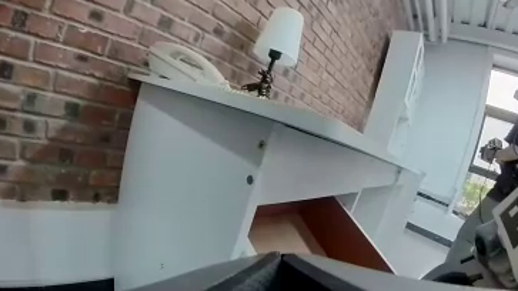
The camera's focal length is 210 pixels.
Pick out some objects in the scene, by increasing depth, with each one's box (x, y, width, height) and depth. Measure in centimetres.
white telephone: [148, 41, 80, 46], 42.1 cm
open wooden drawer: [248, 197, 146, 77], 44.7 cm
white desk lamp: [243, 9, 61, 89], 63.9 cm
tall white cabinet: [364, 31, 60, 127], 158.9 cm

